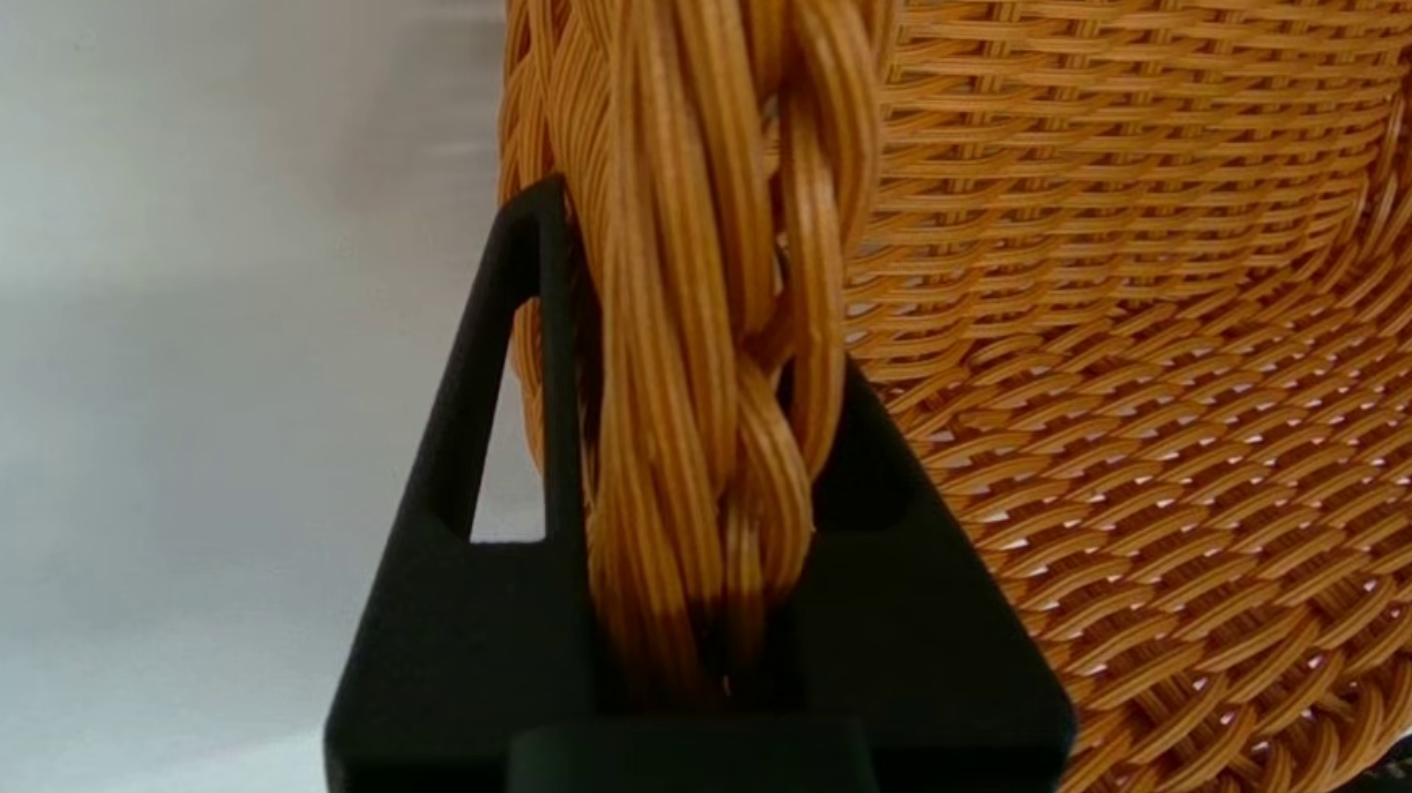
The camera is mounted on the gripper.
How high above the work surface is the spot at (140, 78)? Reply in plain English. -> The spot at (140, 78) is 0.0 cm above the work surface.
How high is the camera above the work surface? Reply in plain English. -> The lens's height over the work surface is 16.1 cm.
